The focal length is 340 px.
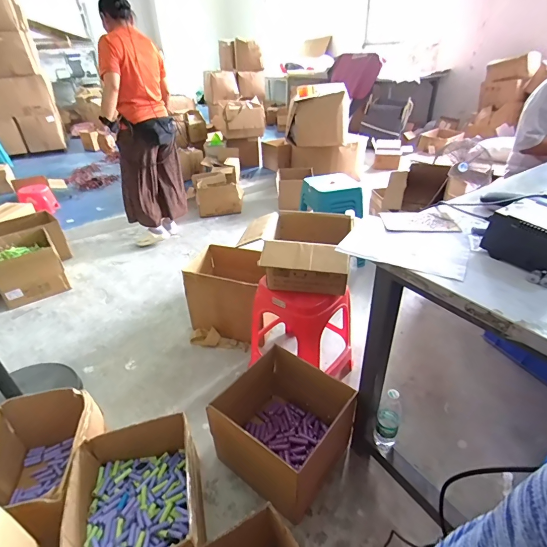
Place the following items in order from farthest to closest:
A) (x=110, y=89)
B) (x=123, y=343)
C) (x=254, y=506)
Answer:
(x=110, y=89) → (x=123, y=343) → (x=254, y=506)

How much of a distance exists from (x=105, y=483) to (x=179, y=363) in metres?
0.606

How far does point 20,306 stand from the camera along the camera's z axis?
2.145 m

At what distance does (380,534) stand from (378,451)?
0.738 ft

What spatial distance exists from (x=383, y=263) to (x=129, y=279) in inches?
83.38

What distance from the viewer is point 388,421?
42.88 inches

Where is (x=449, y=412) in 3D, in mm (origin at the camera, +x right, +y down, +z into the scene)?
(709, 561, 1374)

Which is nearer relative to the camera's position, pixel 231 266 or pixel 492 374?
pixel 492 374

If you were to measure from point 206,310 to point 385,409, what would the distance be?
37.98 inches

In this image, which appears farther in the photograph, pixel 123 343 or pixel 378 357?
pixel 123 343

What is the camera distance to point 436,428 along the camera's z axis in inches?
51.09

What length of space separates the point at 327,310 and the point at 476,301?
70.2 centimetres

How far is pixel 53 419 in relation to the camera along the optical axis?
118.2 cm

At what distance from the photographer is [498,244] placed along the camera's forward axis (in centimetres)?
67.3

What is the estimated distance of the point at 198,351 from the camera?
1.676 meters

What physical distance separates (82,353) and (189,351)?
534 millimetres

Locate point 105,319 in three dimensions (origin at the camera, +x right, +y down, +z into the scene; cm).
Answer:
(-96.9, 26.5, 195.7)

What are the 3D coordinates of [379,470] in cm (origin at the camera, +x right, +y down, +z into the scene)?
(35.5, 65.8, 113.9)

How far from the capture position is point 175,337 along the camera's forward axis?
1788mm

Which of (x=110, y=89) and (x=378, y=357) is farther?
(x=110, y=89)

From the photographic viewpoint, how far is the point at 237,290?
1578mm

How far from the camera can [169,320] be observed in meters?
1.946

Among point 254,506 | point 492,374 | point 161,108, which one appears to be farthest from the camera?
point 161,108
